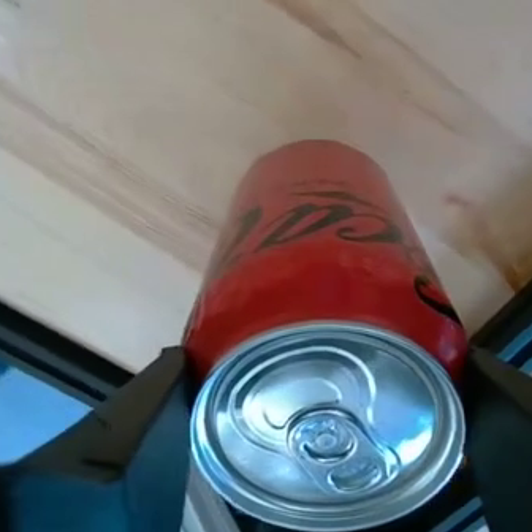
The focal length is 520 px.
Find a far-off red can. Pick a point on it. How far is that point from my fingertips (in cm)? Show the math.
Where the fingertips would meet: at (335, 372), depth ≈ 10.9 cm
Far-off red can: at (326, 334), depth ≈ 8.8 cm
Ahead = object depth - fingertip depth = 8.8 - 10.9 = -2.1 cm
Right of the fingertips ≈ -0.3 cm
Down from the fingertips ≈ -1.0 cm
Distance = sqrt(ahead^2 + right^2 + down^2) = sqrt((-2.1)^2 + (-0.3)^2 + (-1.0)^2) = 2.3 cm
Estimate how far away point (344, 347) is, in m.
0.089
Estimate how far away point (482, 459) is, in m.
0.089
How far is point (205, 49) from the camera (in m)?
0.180
